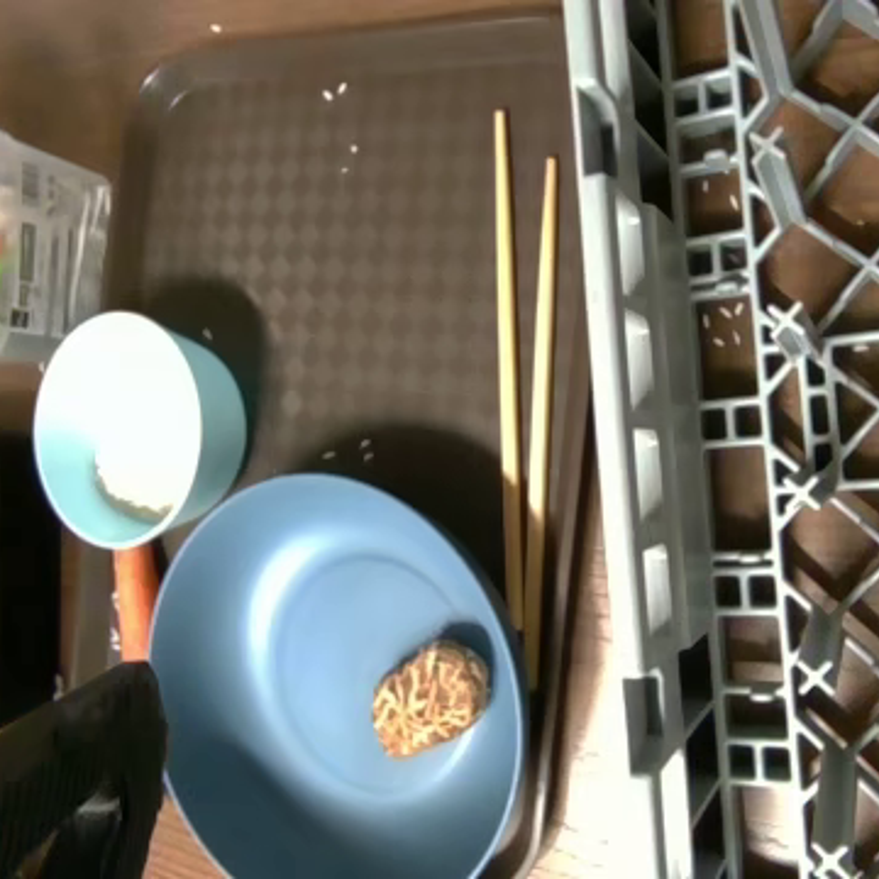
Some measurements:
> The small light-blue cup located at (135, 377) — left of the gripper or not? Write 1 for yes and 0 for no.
1
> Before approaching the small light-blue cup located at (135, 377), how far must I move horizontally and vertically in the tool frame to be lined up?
Left: 22.3 centimeters, then down: 7.8 centimeters.
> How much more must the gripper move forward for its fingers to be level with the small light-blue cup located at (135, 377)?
32.9 centimeters.
